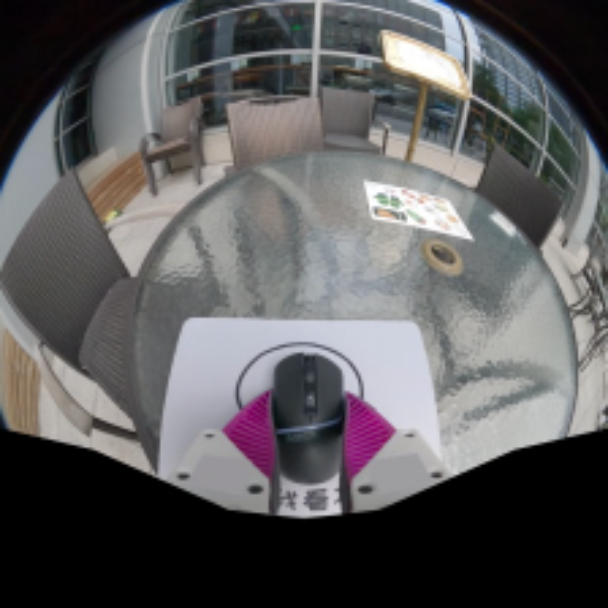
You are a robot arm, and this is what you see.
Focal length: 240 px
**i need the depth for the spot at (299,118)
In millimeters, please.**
946 millimeters.

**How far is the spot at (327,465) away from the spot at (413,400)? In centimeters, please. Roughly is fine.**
12 centimeters.

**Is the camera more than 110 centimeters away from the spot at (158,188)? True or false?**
True.

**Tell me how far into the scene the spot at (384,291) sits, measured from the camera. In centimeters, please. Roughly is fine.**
28 centimeters.

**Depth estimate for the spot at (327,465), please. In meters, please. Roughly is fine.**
0.13 meters.

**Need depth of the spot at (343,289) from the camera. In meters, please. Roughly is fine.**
0.28 meters.

